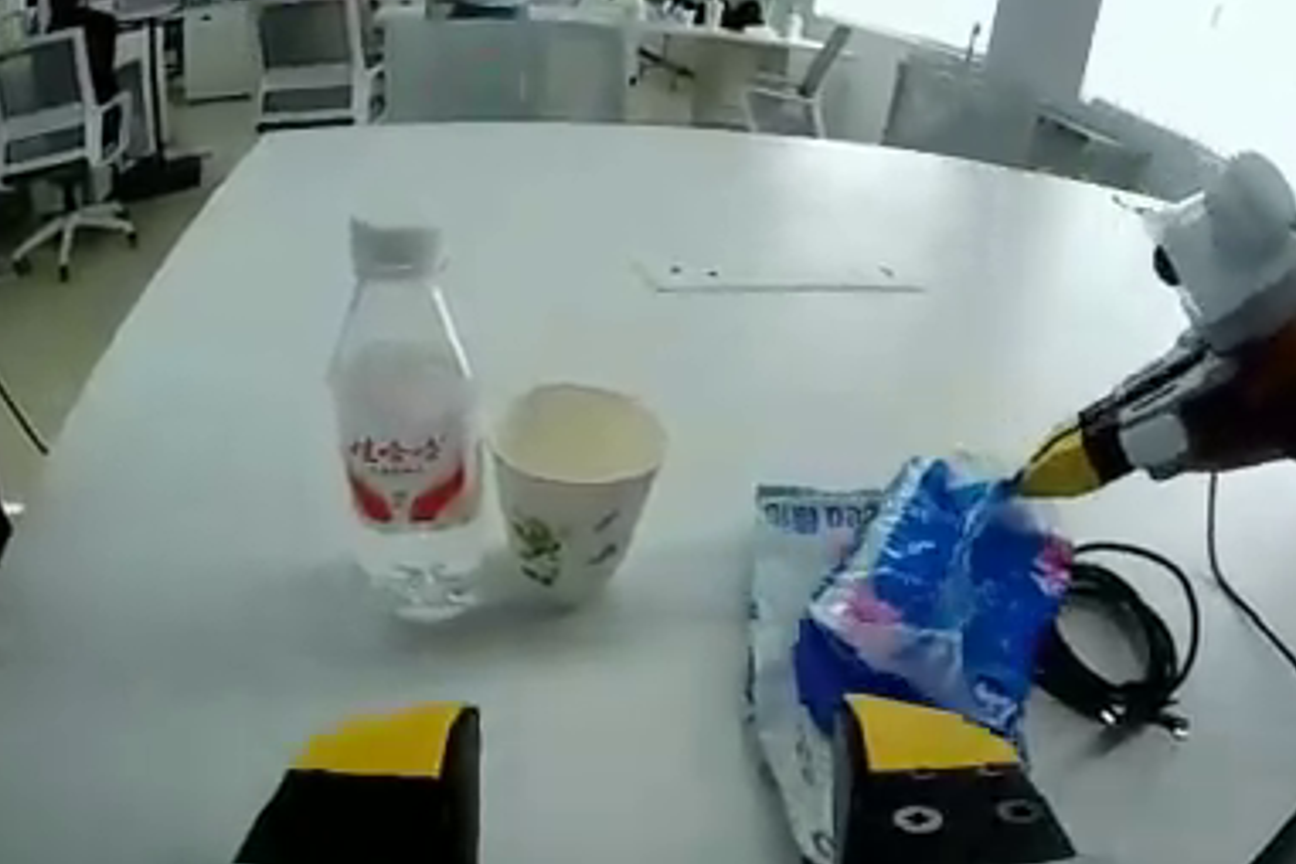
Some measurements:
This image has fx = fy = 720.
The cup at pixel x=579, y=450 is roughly 6.1 cm across.
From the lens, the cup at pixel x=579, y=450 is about 31.5 cm away.
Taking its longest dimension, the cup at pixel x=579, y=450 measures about 9.6 cm.
